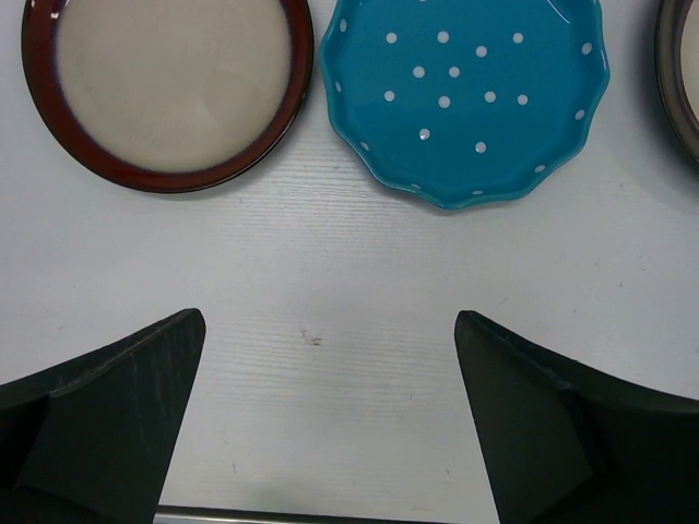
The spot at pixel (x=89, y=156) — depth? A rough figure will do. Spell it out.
two hundred ninety-seven millimetres
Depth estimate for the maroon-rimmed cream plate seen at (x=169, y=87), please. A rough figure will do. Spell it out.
three hundred three millimetres
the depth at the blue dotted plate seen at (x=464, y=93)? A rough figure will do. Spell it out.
three hundred three millimetres
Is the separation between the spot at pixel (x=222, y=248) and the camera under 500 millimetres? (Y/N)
Y
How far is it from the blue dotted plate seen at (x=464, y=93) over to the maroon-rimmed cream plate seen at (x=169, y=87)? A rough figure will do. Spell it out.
two hundred eleven millimetres
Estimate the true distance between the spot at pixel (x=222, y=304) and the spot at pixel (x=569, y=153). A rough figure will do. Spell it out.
two hundred seventy millimetres
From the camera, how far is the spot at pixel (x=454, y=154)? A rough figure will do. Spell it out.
three hundred five millimetres
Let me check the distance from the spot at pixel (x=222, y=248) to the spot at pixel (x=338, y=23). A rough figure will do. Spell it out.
one hundred seventy-seven millimetres
